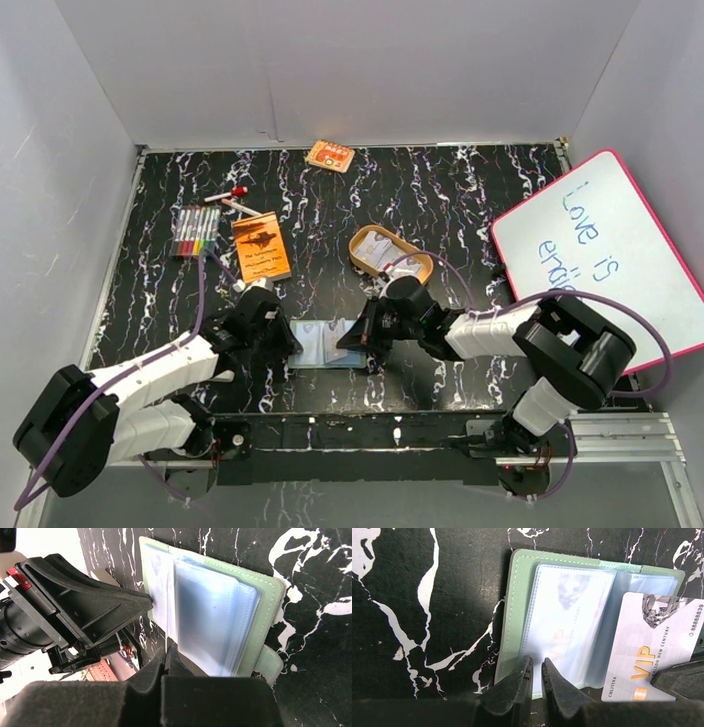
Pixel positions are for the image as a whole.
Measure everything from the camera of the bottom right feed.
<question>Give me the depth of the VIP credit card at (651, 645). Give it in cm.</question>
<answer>~15.2 cm.</answer>
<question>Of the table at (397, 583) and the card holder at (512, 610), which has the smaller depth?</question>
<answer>The table.</answer>
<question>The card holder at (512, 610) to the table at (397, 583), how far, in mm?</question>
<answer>~57 mm.</answer>
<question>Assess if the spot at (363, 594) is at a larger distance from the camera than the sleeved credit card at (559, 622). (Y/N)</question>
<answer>N.</answer>
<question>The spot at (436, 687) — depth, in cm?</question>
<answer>~13.5 cm.</answer>
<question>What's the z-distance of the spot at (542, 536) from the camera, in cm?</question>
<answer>~12.8 cm.</answer>
